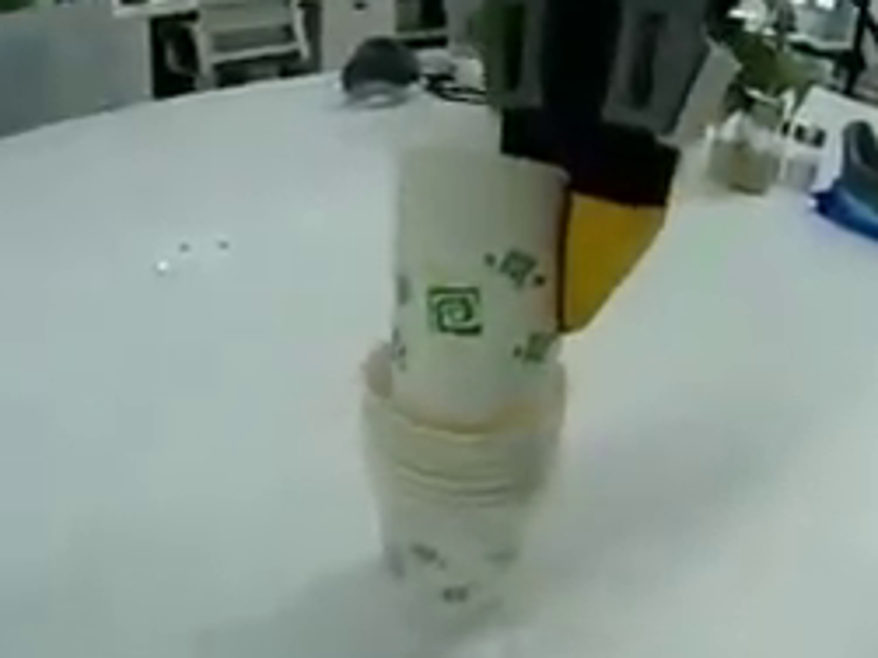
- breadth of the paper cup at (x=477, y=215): 52 mm.
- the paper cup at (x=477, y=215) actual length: 91 mm.
